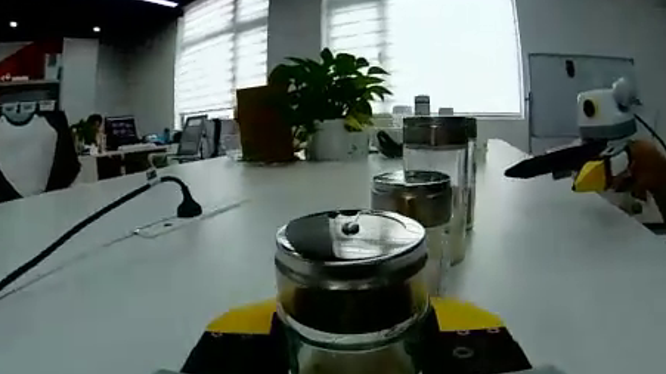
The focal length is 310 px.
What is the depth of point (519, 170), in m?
0.377
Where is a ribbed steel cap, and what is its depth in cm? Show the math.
Location: (424, 132)
Edges: (403, 131), (468, 131)
Span in the image = 468 - 403 = 65 px
True span ≈ 5.1 cm
Distance from the camera = focal length × true span / span in the image = 310 × 5.1 / 65 = 24.3 cm
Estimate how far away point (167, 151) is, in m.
2.567
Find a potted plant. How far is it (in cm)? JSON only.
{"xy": [333, 92], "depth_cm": 95.7}
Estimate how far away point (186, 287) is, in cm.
19.9
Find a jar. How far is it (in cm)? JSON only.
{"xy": [349, 265], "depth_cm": 7.4}
